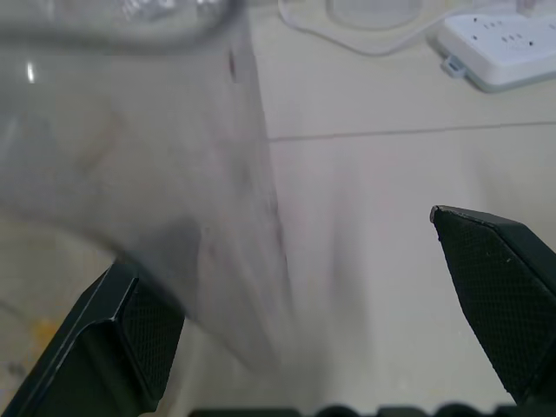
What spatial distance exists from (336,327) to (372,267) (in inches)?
1.60

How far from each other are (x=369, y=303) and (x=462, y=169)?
117 mm

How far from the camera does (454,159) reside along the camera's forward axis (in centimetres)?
23.7

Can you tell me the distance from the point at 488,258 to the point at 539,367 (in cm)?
2.2

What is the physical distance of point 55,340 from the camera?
0.192ft

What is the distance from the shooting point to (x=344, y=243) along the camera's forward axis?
0.681 ft

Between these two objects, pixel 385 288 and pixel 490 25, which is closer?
pixel 385 288

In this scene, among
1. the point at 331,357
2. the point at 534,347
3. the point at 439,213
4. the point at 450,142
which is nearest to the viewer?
the point at 534,347

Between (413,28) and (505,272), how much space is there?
34.4 centimetres

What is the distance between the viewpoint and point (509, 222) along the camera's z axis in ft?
0.247

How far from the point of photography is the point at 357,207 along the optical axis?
0.223 metres

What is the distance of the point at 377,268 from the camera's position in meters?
0.195

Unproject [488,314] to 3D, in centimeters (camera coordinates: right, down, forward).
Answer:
(4.7, 2.4, 7.5)

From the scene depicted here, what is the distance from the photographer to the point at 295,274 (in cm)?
19.9

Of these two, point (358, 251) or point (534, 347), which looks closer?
point (534, 347)

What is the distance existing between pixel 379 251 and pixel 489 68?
0.585ft

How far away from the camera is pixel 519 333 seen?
65 millimetres

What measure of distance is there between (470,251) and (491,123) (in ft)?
0.714

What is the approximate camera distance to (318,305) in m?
0.186

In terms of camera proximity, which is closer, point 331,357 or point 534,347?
point 534,347

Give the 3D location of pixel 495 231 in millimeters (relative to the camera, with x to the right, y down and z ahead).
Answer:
(48, 5, 74)

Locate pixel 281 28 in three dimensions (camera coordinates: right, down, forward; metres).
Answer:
(0.009, -0.195, 0.376)

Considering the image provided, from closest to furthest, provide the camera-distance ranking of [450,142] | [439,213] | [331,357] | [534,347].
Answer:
[534,347], [439,213], [331,357], [450,142]
